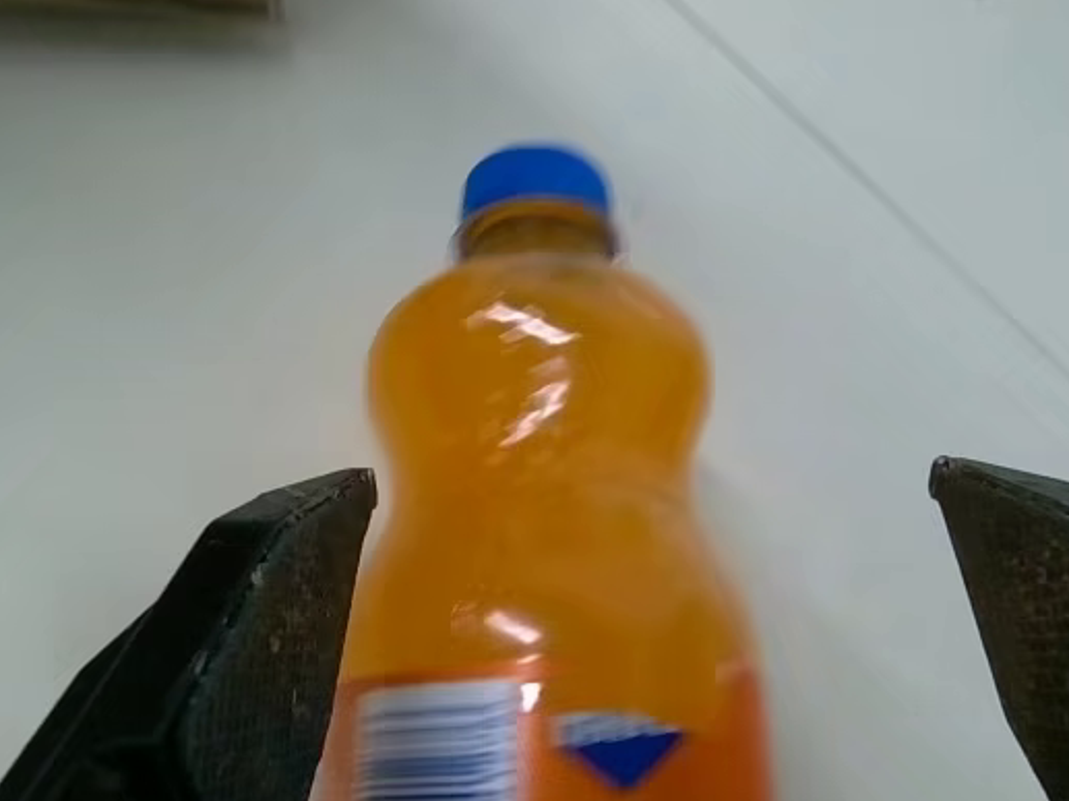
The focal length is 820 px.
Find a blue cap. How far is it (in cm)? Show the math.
Location: (522, 164)
Edges: (465, 182), (601, 178)
Span in pixels = √((601 - 465)² + (182 - 178)²) = 136 px
Actual span ≈ 2.4 cm
Depth = focal length × actual span / span in pixels = 820 × 2.4 / 136 = 14.5 cm
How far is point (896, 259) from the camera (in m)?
0.237
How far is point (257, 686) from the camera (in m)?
0.069
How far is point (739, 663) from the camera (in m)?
0.114
